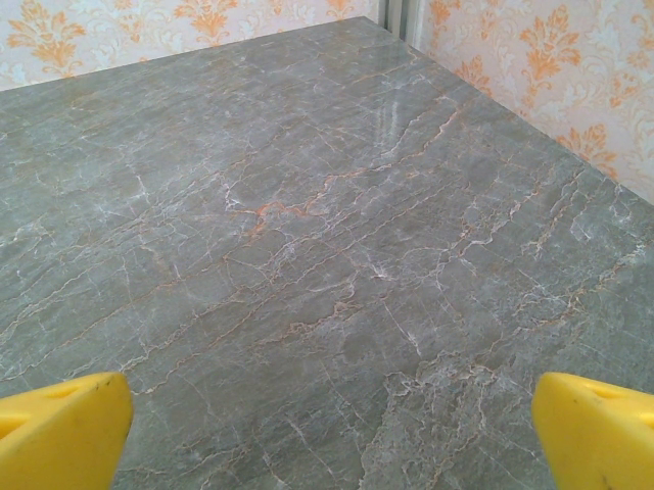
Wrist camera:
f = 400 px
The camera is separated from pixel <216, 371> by seventeen centimetres.
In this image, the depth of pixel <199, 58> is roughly thirty-nine centimetres.
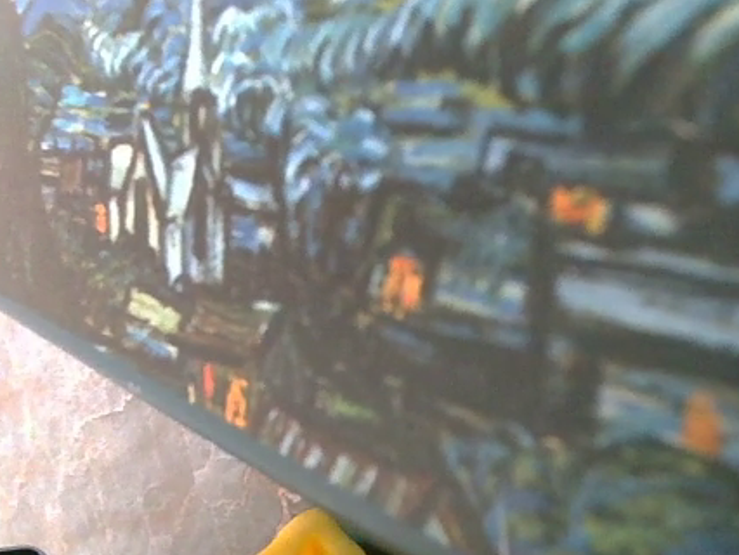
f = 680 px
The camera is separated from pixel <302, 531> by eight centimetres.
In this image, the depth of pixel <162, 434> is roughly twenty-two centimetres.
